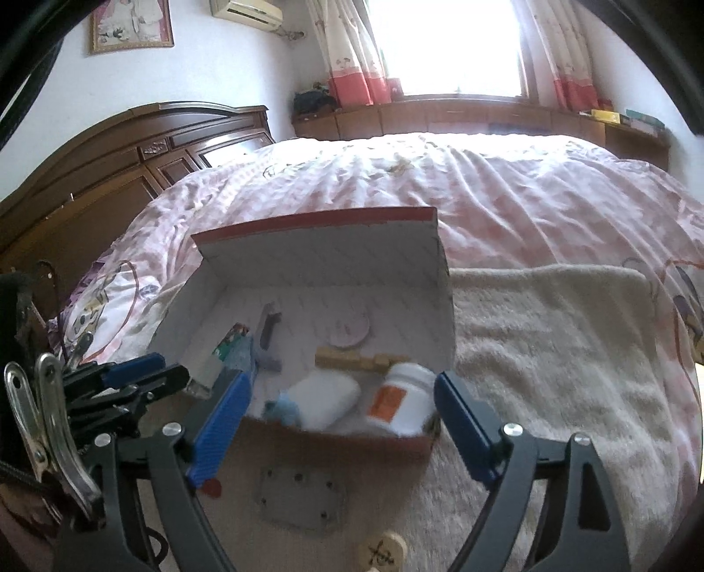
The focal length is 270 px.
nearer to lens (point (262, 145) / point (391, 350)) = point (391, 350)
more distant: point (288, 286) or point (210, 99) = point (210, 99)
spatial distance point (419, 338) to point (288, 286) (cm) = 16.5
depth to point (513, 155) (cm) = 41.3
